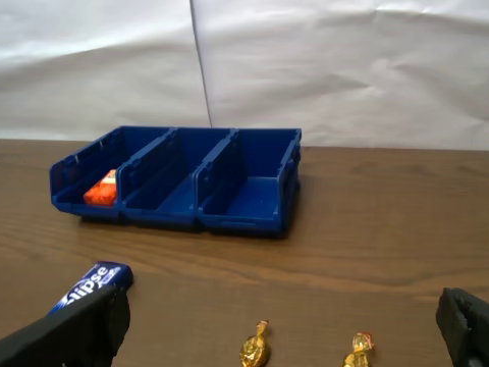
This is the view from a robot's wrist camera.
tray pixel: (182, 194)
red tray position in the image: Red tray not visible
